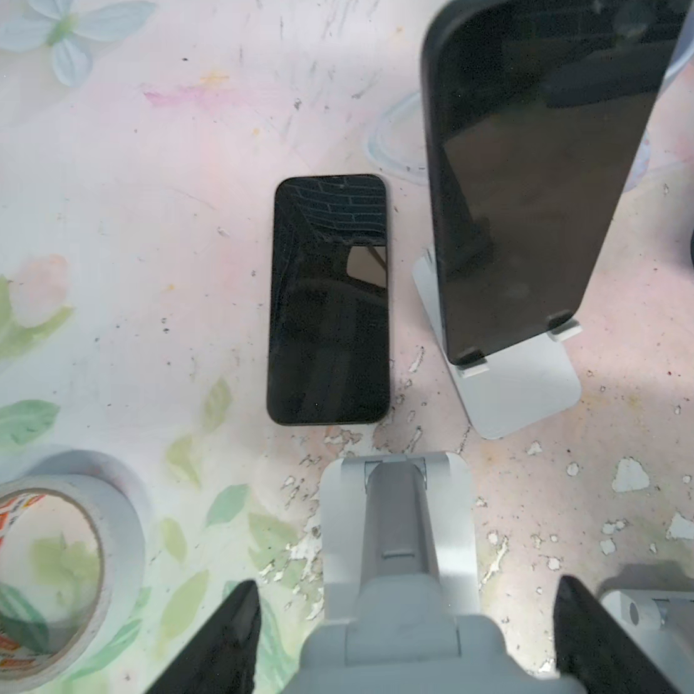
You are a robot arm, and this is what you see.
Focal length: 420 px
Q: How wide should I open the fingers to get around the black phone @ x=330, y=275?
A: 0.072 meters
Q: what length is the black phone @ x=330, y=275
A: 0.146 meters
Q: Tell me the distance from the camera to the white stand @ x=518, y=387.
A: 0.241 meters
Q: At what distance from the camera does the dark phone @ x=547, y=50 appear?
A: 0.103 meters
